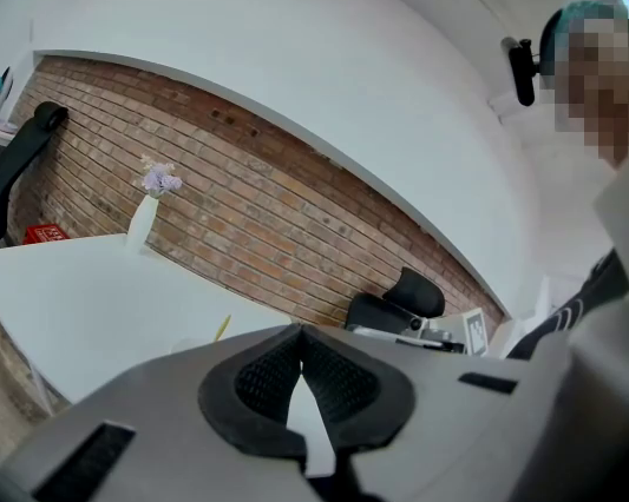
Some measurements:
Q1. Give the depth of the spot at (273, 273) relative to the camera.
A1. 0.743 metres.

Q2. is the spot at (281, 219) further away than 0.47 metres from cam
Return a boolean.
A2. True

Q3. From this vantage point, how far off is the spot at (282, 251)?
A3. 0.739 metres.

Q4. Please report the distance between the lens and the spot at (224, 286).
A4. 0.692 metres.

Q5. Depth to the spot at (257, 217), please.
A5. 0.688 metres.

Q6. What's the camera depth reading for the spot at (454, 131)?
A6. 0.750 metres.

